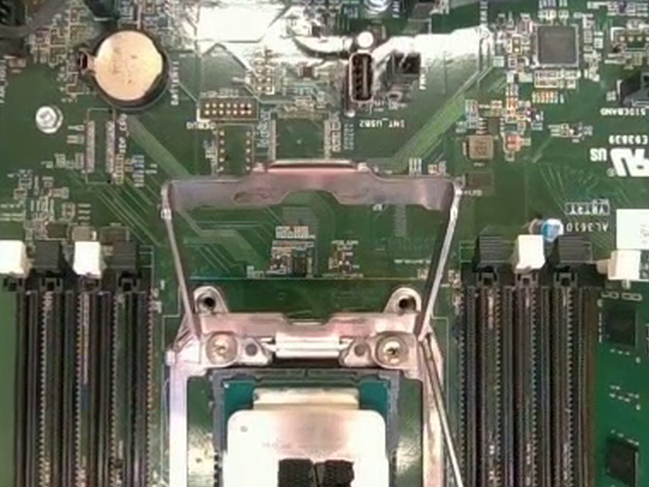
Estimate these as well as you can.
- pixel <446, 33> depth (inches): 7.7
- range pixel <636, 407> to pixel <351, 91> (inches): 4.2
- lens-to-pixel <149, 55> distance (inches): 7.3
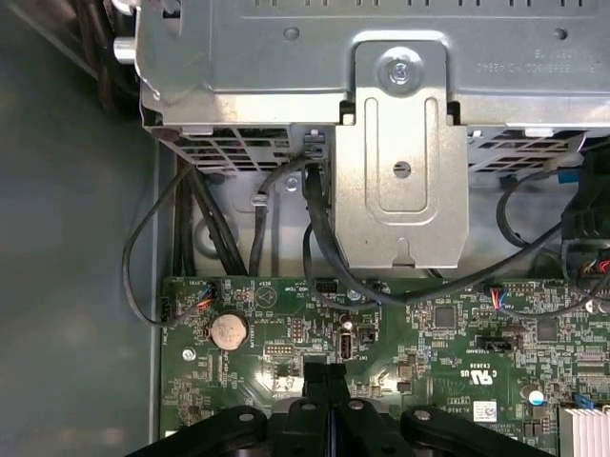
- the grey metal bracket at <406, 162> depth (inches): 5.4
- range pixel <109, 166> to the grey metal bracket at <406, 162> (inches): 5.0
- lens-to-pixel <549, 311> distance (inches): 8.4
